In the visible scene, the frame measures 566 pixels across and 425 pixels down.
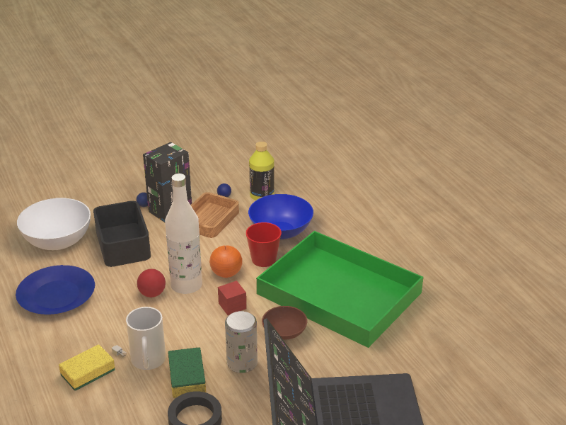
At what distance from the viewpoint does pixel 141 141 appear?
2739 mm

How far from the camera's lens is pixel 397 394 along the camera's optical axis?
1858 mm

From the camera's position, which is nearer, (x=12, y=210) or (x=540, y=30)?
(x=12, y=210)

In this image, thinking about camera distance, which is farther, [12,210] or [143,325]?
[12,210]

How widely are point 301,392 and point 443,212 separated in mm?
828

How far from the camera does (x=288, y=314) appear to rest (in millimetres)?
2059

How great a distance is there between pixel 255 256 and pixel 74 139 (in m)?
0.844

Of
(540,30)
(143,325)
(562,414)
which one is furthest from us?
(540,30)

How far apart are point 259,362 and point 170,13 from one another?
2.001 meters

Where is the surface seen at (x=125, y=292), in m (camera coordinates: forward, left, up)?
(2.146, 0.372, -0.190)

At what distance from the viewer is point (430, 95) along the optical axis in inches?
117.82

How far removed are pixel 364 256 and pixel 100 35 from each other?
1.665 m

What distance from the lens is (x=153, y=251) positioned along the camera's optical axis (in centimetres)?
228.3

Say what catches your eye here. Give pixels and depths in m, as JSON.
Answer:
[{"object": "bin", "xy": [119, 229], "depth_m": 2.356}, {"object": "ball", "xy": [224, 190], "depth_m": 2.457}]

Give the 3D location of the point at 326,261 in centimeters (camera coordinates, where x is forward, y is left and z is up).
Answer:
(224.5, -10.8, -12.0)

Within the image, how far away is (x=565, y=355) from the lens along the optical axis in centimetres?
197.3

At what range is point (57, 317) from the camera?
6.800 feet

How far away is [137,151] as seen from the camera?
2690mm
